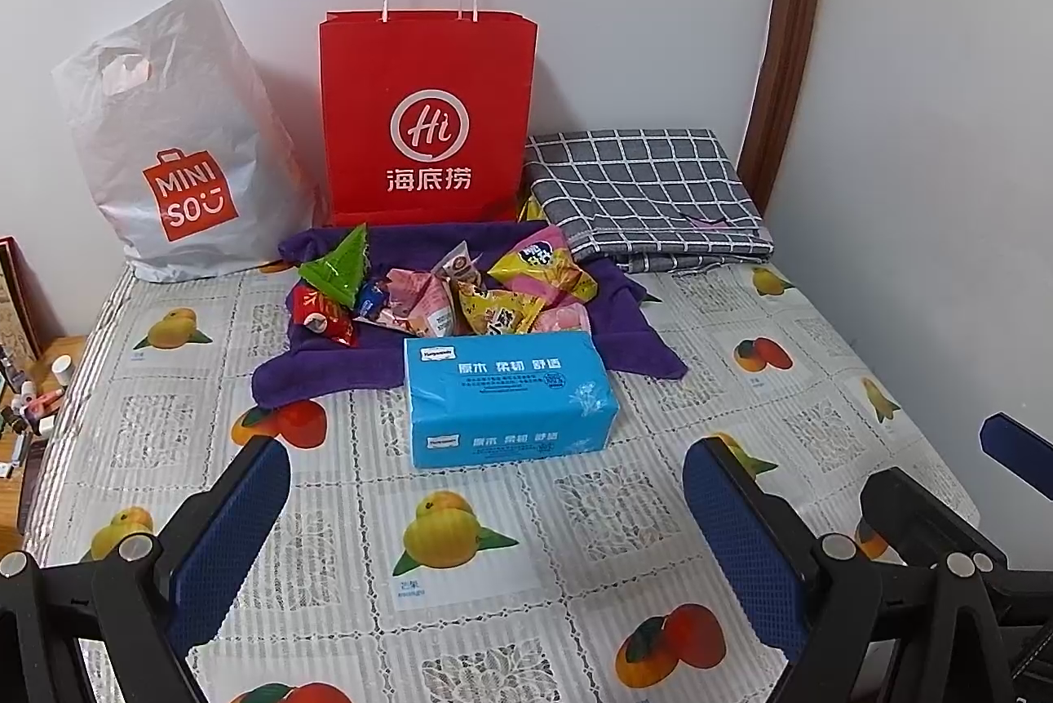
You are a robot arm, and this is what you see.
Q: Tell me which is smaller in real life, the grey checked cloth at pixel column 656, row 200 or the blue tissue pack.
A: blue tissue pack
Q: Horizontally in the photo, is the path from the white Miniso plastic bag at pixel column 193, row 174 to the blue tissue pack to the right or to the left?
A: right
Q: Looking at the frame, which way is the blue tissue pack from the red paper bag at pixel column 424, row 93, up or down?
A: down
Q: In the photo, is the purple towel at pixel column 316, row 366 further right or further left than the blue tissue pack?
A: left
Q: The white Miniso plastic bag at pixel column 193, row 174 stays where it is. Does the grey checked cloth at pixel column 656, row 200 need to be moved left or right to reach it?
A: left
